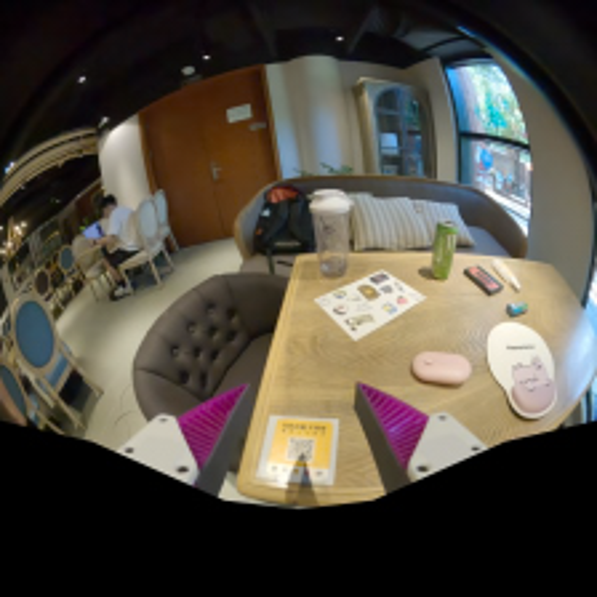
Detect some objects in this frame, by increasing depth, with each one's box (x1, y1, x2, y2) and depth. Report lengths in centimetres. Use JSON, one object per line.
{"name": "yellow QR code card", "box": [256, 416, 338, 485], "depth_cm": 27.1}
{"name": "pink oval case", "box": [413, 352, 472, 386], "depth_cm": 32.3}
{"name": "green can", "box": [432, 221, 458, 280], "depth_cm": 45.6}
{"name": "clear plastic tumbler", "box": [309, 192, 352, 277], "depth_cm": 48.3}
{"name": "white sticker sheet", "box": [314, 269, 426, 341], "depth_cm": 48.7}
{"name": "brown tufted armchair", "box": [133, 275, 288, 418], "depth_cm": 70.4}
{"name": "striped pillow", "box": [352, 195, 432, 251], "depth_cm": 120.0}
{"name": "striped pillow", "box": [413, 200, 474, 248], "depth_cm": 121.7}
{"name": "black backpack", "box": [253, 184, 314, 272], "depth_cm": 129.0}

